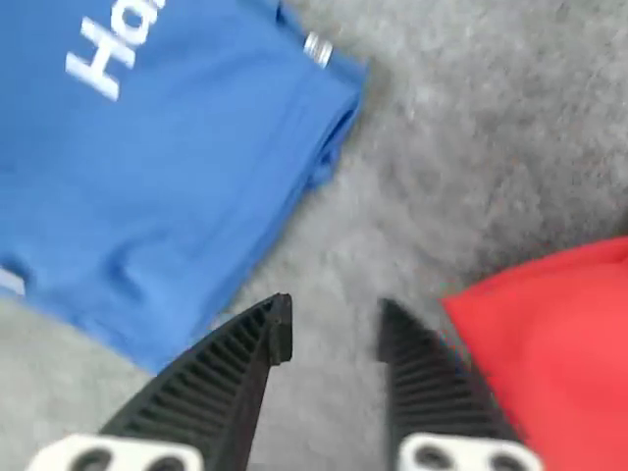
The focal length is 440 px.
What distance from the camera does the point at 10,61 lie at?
160 millimetres

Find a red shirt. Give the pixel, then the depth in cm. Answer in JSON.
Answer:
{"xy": [549, 334], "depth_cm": 16.8}

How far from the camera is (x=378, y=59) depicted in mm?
192

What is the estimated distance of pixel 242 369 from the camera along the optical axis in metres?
0.10

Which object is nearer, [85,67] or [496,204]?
[85,67]

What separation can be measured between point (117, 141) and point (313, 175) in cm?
7.6

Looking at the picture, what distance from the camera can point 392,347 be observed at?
0.11 meters

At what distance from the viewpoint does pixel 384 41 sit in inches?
7.49

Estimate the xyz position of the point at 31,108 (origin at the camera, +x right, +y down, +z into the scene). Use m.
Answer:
(-0.107, -0.047, 0.163)

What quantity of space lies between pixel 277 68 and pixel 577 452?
7.20 inches

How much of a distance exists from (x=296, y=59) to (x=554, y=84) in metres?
0.12

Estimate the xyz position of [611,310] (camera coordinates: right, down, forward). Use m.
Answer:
(0.109, 0.028, 0.168)

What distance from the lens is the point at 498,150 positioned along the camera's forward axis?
203 millimetres

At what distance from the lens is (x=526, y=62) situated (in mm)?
196

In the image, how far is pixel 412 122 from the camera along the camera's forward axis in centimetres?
19.8

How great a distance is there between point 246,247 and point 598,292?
5.39 inches

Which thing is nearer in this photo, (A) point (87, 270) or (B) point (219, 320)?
(A) point (87, 270)
